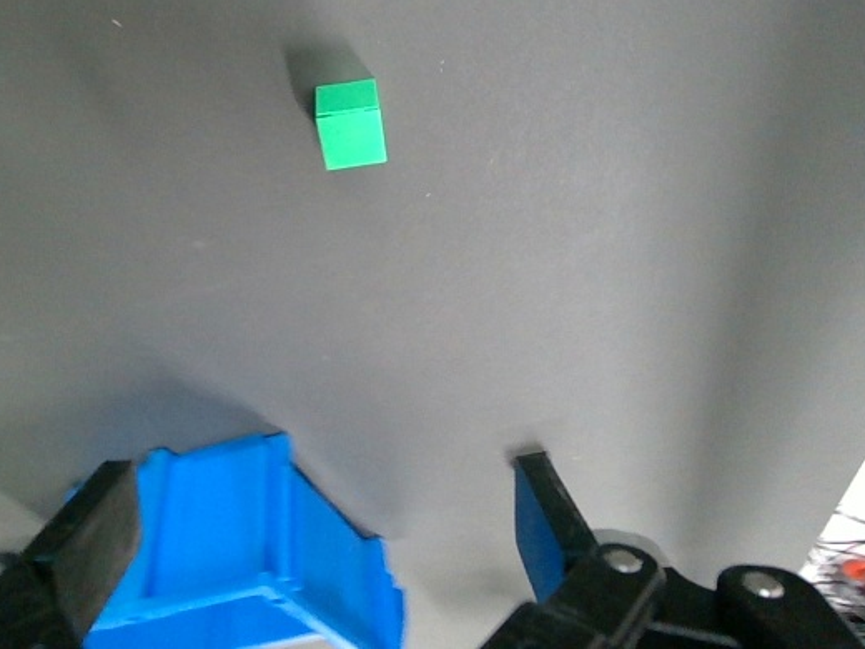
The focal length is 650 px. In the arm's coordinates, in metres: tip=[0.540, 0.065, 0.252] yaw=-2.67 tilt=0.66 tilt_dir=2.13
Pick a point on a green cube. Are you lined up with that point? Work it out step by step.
Green cube: pixel (348, 107)
Spot straight below the gripper: (315, 54)
Gap right in the picture ~ 0.016 m
Gap up in the picture ~ -0.018 m
Picture right, in the arm's axes = (cos(yaw), sin(yaw)) = (cos(-2.67), sin(-2.67)) = (-0.891, -0.454)
Picture up, in the arm's axes = (-sin(yaw), cos(yaw)) = (0.454, -0.891)
Move = gap right * picture right + gap up * picture up = 0.016 * (-0.891, -0.454) + (-0.018) * (0.454, -0.891) = (-0.022, 0.009) m
Target = tip + move = (0.540, 0.065) + (-0.022, 0.009) = (0.518, 0.074) m
Length of the move = sqrt((-0.022)**2 + 0.009**2) = 0.024 m
Lined up (within 0.02 m)? 0.024 >= 0.02, so no
